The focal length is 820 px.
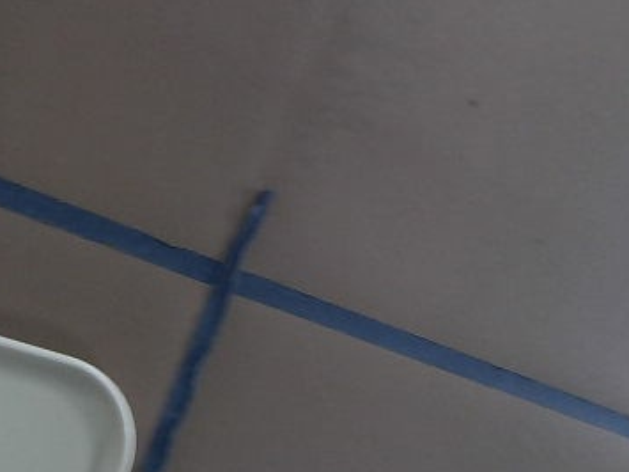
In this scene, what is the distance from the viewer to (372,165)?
0.344 metres

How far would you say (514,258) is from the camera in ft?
1.213

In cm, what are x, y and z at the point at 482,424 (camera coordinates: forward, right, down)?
(36.3, 7.4, 8.3)

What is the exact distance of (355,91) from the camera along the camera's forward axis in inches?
13.41

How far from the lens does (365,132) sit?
0.342 m

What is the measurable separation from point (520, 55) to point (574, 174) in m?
0.060

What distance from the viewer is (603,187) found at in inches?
15.28

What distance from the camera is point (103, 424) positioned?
0.299 meters

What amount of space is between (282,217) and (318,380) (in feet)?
0.222

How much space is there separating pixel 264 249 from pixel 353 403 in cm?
7.4

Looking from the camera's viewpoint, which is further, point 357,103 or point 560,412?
point 560,412

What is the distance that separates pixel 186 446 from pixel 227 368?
33 mm

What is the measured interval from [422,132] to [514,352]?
107 mm

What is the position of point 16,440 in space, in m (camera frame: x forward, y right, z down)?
(0.289, -0.105, 0.072)

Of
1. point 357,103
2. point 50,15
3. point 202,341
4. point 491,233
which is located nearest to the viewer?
point 50,15

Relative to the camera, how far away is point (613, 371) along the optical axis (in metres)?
0.390

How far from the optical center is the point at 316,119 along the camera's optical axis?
1.097ft

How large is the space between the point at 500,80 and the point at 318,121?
90 mm

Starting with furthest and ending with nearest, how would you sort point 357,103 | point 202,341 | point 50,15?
point 357,103
point 202,341
point 50,15

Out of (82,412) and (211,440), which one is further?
(211,440)

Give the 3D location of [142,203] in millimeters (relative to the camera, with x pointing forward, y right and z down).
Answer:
(308, -64, -12)

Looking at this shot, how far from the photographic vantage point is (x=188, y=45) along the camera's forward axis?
31.5cm

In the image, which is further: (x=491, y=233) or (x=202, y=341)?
(x=491, y=233)
